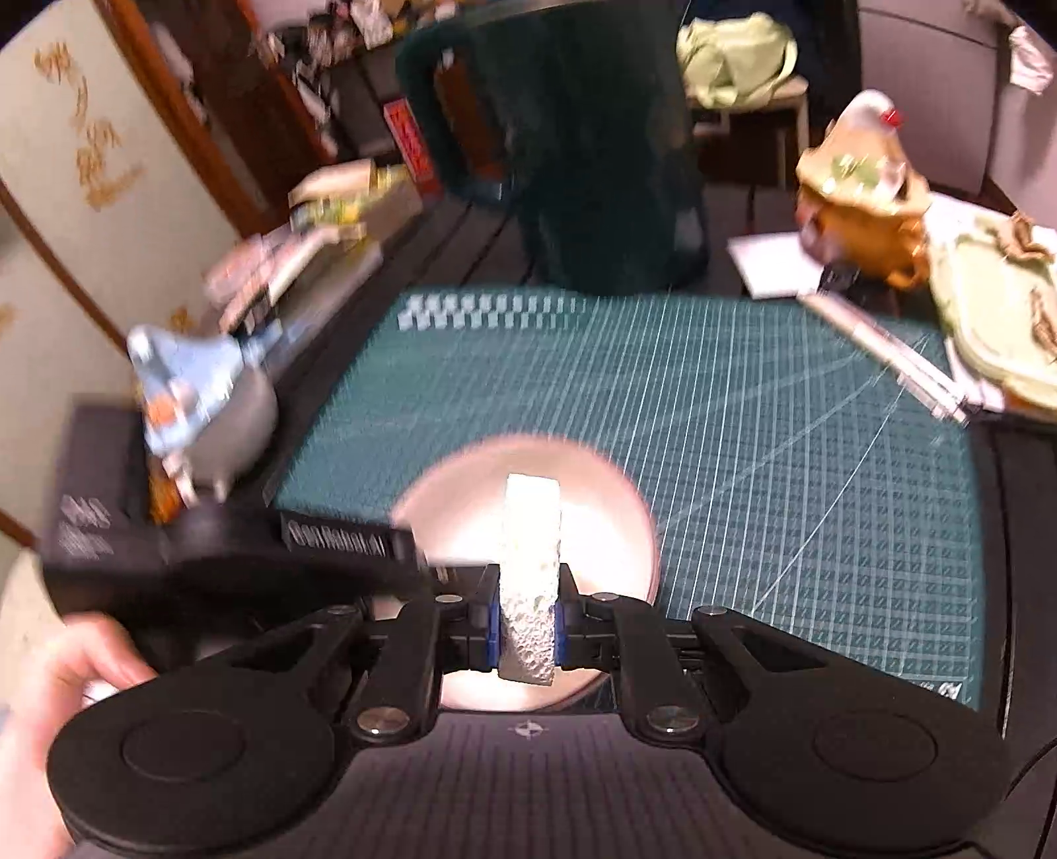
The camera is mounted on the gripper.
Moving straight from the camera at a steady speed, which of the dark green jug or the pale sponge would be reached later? The dark green jug.
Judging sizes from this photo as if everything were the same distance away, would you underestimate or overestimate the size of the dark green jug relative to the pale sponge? Underestimate.
